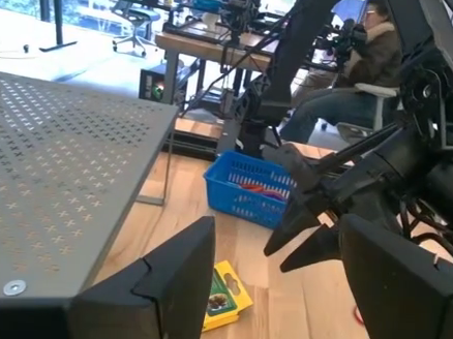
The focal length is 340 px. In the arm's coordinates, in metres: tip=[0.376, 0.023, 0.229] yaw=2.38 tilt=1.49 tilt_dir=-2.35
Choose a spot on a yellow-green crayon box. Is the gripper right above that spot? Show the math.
Yellow-green crayon box: at (230, 299)
Spot straight below the gripper: below the picture
Gap right in the picture ≈ 0.009 m
Gap up in the picture ≈ 0.179 m
Picture right, in the arm's axes = (cos(yaw), sin(yaw)) = (cos(2.38), sin(2.38)) = (-0.724, 0.690)
Picture up, in the arm's axes = (-sin(yaw), cos(yaw)) = (-0.690, -0.724)
Move = gap right × picture right + gap up × picture up = 0.009 × (-0.724, 0.690) + 0.179 × (-0.690, -0.724) = (-0.130, -0.123) m
Goal = tip + move = (0.376, 0.023) + (-0.130, -0.123) = (0.246, -0.100) m
Distance to move = √((-0.130)² + (-0.123)²) = 0.179 m
Lined up (within 0.02 m)? 0.179 ≥ 0.02, so no
